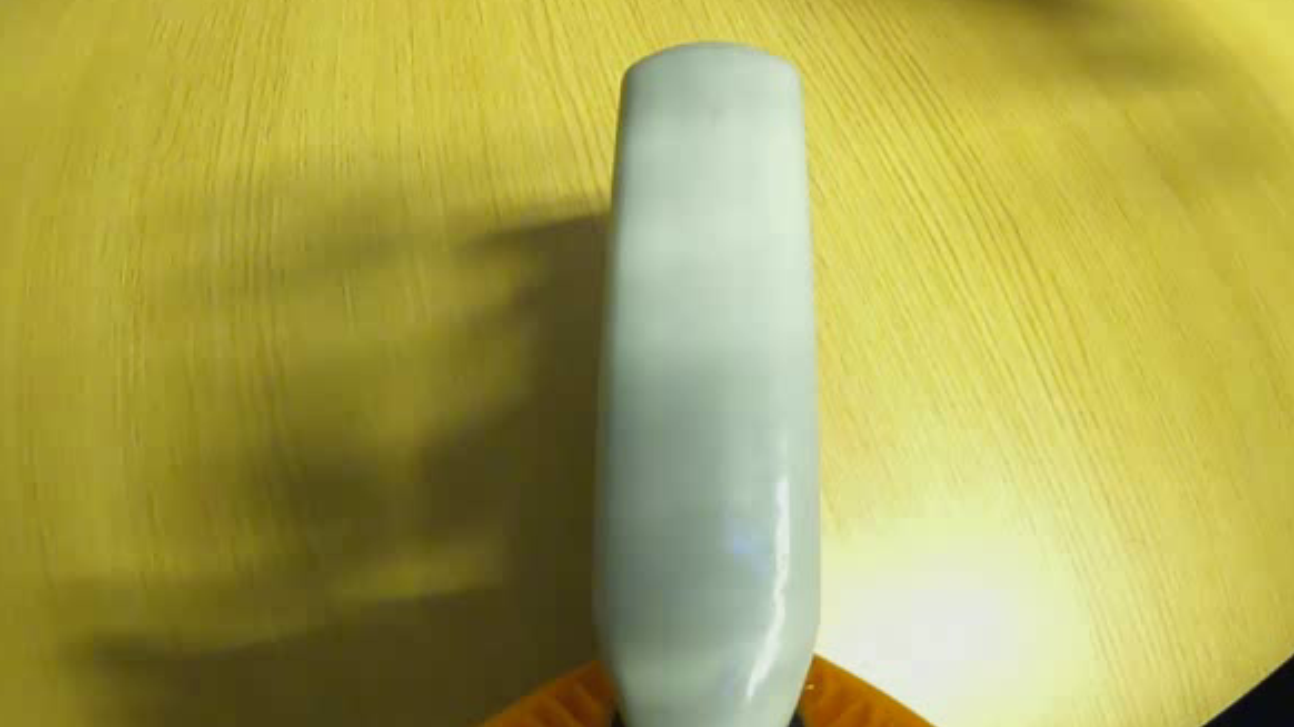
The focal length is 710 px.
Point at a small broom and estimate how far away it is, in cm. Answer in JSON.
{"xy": [708, 390], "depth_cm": 10.8}
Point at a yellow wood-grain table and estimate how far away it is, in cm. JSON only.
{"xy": [279, 259], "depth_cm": 19.9}
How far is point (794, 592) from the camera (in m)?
0.101
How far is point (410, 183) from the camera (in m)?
0.213
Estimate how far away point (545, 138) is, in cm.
22.4
